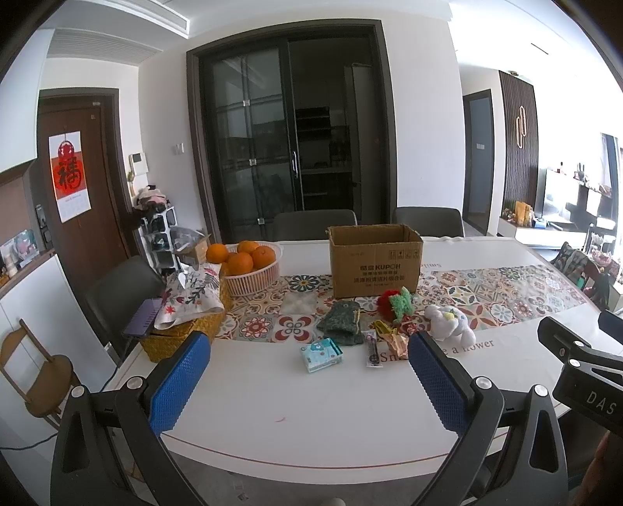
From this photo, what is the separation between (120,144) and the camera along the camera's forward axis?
1328 millimetres

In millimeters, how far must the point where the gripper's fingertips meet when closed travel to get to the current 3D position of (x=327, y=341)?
351

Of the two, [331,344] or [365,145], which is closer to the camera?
[331,344]

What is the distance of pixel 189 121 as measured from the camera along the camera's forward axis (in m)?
1.505

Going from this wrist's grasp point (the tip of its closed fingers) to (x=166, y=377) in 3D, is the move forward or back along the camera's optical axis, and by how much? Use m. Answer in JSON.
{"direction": "back", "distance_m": 0.059}

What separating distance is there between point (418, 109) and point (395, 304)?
159.0 centimetres

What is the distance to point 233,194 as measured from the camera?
1.890 metres

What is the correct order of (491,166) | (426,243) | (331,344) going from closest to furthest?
(331,344), (426,243), (491,166)

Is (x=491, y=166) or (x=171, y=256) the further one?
(x=491, y=166)

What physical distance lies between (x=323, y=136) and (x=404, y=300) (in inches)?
68.76

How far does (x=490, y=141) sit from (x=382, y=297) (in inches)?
137.72

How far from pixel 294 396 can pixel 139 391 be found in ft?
1.204

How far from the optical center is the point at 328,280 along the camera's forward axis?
714mm

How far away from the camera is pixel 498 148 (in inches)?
80.31

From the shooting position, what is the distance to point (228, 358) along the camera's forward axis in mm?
462

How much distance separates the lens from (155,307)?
1.546ft

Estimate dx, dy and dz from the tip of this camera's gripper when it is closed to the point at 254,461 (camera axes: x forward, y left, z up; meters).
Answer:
(0.132, 0.082, -0.260)

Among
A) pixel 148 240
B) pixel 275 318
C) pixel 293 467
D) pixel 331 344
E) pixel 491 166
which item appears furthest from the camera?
pixel 491 166

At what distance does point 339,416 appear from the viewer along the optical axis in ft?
1.083

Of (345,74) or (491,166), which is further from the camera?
(491,166)

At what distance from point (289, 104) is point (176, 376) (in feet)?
6.225

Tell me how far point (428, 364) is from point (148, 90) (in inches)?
99.53

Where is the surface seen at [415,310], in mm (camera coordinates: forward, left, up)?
(548, -266, -113)

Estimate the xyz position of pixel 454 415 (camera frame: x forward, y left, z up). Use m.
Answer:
(0.061, -0.052, -0.053)

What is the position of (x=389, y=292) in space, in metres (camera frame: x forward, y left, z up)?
(0.540, -0.191, -0.064)

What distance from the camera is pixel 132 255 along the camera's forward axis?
68.20 inches

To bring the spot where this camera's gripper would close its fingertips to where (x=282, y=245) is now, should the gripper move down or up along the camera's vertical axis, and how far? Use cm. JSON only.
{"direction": "up", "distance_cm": 11.3}
